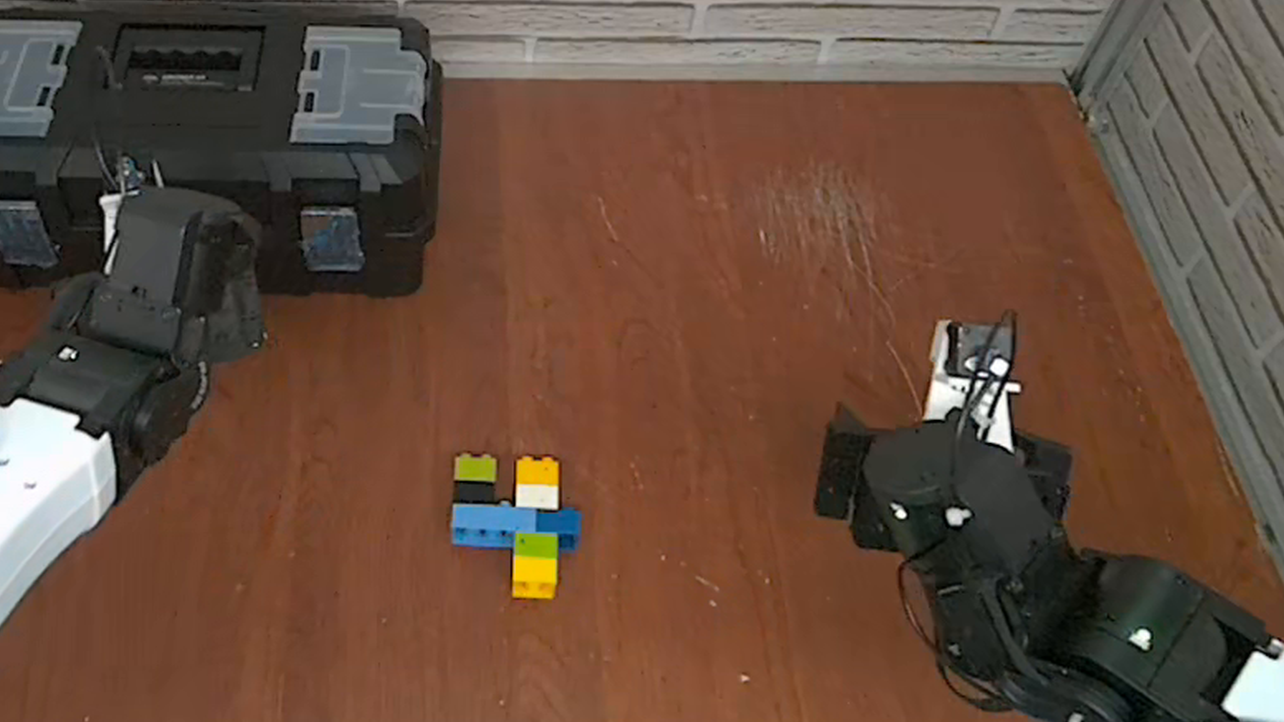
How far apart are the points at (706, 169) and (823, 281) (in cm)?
15.8
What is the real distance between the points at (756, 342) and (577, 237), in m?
0.185
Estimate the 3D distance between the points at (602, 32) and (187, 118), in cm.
47.3
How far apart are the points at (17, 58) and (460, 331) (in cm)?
43.7
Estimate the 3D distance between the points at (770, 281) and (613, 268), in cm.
14.0
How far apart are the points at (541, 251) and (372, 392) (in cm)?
20.8
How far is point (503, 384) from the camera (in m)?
1.008
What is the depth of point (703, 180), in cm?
115.7
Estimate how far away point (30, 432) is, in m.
0.551
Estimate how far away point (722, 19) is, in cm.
122.8
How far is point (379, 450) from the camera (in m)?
0.965
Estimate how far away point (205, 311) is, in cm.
65.4
